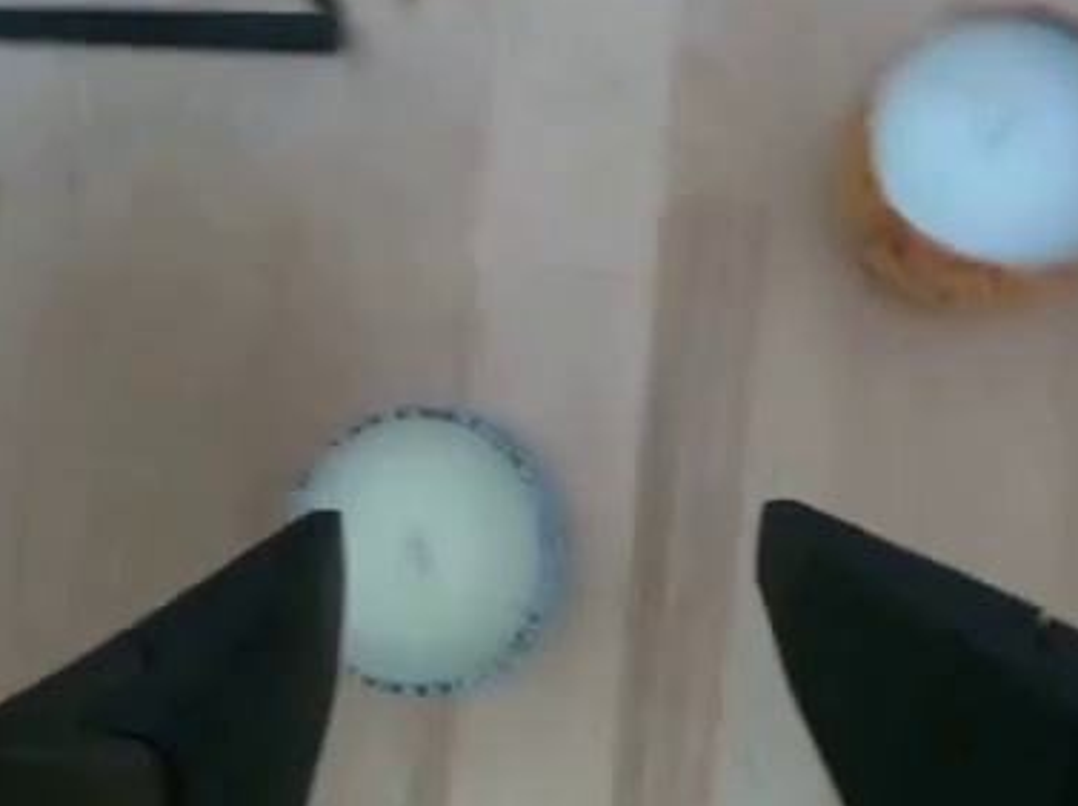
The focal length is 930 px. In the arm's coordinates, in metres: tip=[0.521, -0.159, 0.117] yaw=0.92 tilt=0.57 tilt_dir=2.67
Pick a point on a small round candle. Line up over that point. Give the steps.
Small round candle: pixel (424, 553)
Going straight down, the gripper lands at: (558, 553)
Error right in the image ≈ -0.028 m
Error up in the image ≈ 0.000 m
Image right, in the arm's axes = (cos(yaw), sin(yaw)) = (cos(0.92), sin(0.92)) = (0.606, 0.796)
Image up, in the arm's axes = (-sin(yaw), cos(yaw)) = (-0.796, 0.606)
Move = error right × image right + error up × image up = -0.028 × (0.606, 0.796) + 0.000 × (-0.796, 0.606) = (-0.017, -0.022) m
New position = tip + move = (0.521, -0.159) + (-0.017, -0.022) = (0.504, -0.181) m
Distance to move = √((-0.017)² + (-0.022)²) = 0.028 m
Lined up already (within 0.02 m)? 0.028 ≥ 0.02, so no
